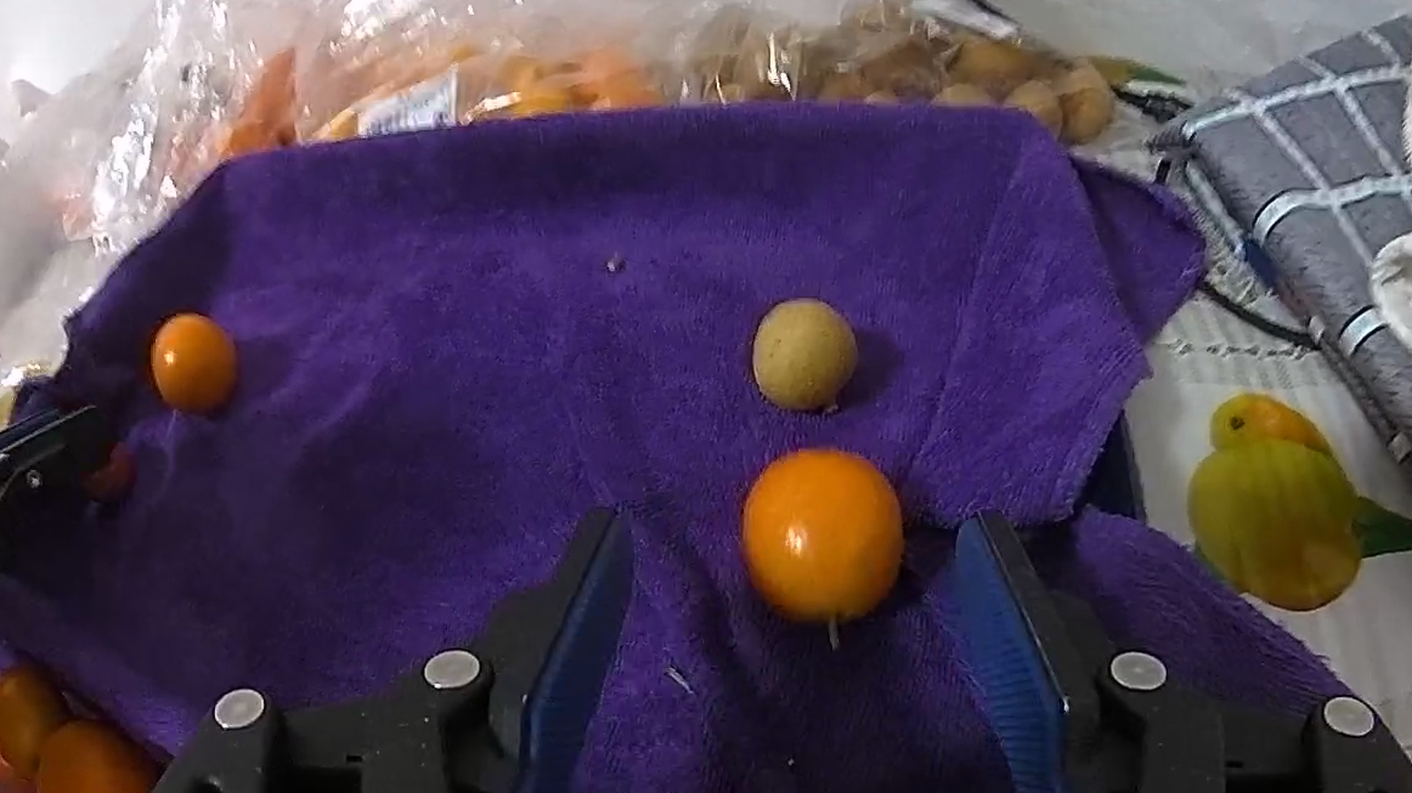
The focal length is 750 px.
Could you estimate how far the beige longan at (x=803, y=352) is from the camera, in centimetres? About 16.7 centimetres from the camera.
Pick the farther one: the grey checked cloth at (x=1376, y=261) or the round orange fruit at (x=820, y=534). The grey checked cloth, I'd say.
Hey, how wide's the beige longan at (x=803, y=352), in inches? Looks like 1.0 inches.
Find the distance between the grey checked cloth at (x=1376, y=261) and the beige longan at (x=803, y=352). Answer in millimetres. Just about 149 millimetres.
